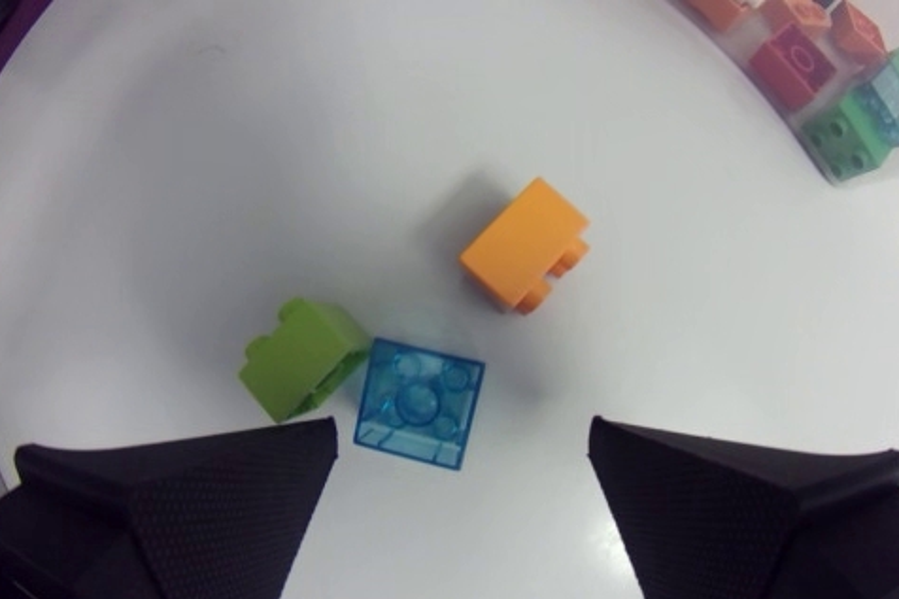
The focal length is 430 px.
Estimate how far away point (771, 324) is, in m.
0.14
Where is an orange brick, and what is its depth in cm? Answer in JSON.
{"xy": [529, 246], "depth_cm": 10.8}
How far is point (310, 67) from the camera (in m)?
0.15
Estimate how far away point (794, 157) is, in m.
0.14
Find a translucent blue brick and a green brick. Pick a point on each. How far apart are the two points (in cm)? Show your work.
Translucent blue brick: at (424, 384), depth ≈ 11.6 cm
Green brick: at (303, 359), depth ≈ 10.8 cm
Offset in the image plane ≈ 3.3 cm
Depth offset = 11.6 − 10.8 = 0.8 cm
Total distance = √(offset in the image plane² + depth offset²) = √(3.3² + 0.8²) = 3.4 cm
